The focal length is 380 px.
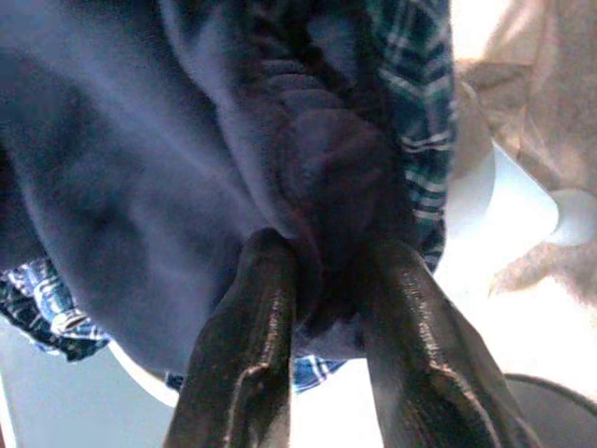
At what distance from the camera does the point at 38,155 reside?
0.12 meters

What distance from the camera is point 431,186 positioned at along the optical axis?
0.13 metres

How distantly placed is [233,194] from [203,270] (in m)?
0.03

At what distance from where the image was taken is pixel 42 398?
27.5cm

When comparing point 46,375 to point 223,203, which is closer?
point 223,203

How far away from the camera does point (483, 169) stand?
380mm

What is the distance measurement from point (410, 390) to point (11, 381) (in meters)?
0.33

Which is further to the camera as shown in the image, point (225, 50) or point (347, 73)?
point (347, 73)

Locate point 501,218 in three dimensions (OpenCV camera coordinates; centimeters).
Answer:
(20.4, -0.4, 37.5)

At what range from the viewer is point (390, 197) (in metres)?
0.10

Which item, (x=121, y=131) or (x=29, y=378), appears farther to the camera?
(x=29, y=378)

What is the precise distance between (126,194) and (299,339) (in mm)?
74

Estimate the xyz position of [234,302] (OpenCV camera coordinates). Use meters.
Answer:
(-0.012, 0.014, 0.068)

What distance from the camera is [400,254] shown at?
79mm

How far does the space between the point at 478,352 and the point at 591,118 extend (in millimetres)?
664

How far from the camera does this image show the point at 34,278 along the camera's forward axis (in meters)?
0.14

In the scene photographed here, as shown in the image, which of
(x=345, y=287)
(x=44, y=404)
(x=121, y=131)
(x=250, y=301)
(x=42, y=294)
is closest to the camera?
(x=250, y=301)

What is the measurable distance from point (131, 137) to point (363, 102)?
2.85 inches

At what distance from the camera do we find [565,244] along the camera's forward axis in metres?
0.54

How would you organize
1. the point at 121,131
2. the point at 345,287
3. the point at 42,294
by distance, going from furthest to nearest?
the point at 42,294
the point at 121,131
the point at 345,287

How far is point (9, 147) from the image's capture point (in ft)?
0.39

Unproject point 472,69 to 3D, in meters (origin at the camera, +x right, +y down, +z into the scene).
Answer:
(0.306, -0.272, 0.657)

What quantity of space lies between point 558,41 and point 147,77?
70.4 cm
